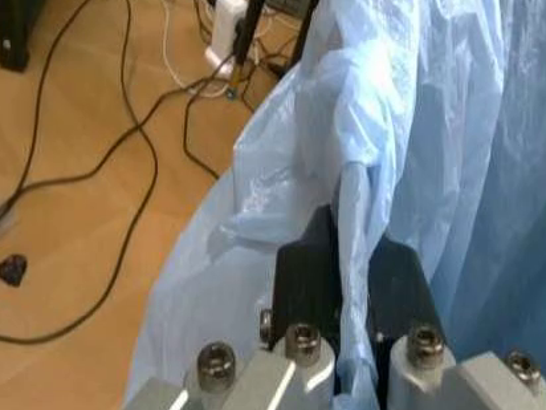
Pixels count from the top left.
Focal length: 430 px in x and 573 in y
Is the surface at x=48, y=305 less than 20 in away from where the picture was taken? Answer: No.
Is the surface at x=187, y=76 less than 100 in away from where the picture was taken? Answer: Yes.
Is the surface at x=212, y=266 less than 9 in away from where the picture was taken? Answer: Yes.
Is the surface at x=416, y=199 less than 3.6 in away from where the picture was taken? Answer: No.
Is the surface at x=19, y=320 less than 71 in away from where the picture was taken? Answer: Yes.
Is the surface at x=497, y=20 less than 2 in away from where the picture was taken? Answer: No.
